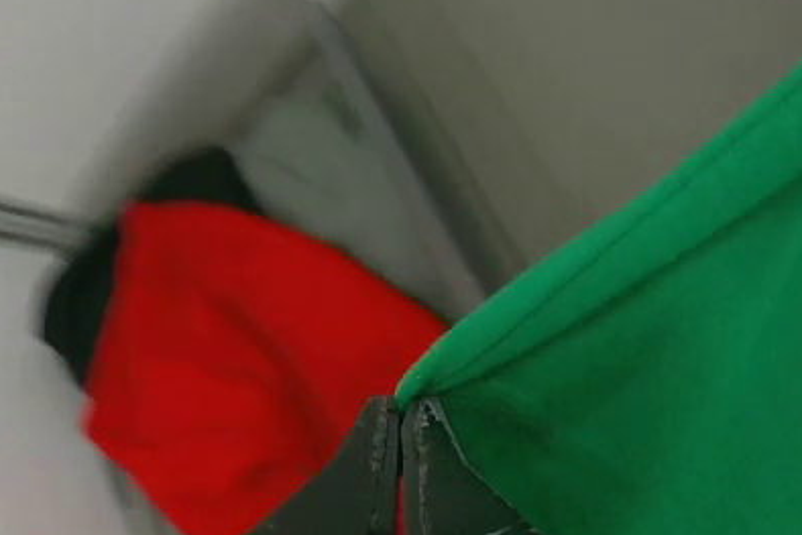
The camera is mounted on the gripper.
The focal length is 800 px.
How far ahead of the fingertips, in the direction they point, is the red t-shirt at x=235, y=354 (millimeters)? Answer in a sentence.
Along where the gripper points, the separation between its tips and the red t-shirt at x=235, y=354 is 191mm.

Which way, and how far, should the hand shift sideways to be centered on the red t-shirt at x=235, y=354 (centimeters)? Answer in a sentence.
The lateral shift required before the jaws line up with the red t-shirt at x=235, y=354 is 9.5cm left.

